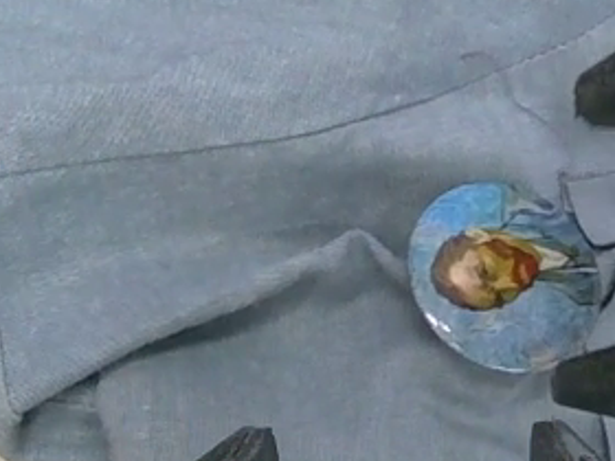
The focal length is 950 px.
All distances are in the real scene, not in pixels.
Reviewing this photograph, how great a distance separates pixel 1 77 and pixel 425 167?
8.4 cm

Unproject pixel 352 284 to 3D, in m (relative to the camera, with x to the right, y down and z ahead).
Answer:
(0.010, 0.011, 0.198)

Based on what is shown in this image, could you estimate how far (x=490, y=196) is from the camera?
202 mm

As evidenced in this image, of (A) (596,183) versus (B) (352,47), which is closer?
(B) (352,47)

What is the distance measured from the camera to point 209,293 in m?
0.188

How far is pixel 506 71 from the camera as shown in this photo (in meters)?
0.215

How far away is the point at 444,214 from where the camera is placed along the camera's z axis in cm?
19.8

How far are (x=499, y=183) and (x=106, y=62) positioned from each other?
3.34 inches

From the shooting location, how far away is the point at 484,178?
0.208 m

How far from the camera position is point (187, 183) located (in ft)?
0.609

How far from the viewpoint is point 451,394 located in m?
0.203

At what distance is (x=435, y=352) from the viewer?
7.96 inches

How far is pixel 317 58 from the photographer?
0.196 m

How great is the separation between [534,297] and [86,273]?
89 mm

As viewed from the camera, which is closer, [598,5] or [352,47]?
[352,47]

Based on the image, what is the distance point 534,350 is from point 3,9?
12.4 centimetres

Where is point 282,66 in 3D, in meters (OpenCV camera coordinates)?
(-0.004, -0.032, 0.193)

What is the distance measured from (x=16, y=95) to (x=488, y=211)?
9.4 centimetres

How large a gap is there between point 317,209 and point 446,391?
4.9 cm

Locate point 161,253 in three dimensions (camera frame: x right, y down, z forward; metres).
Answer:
(-0.027, 0.005, 0.185)
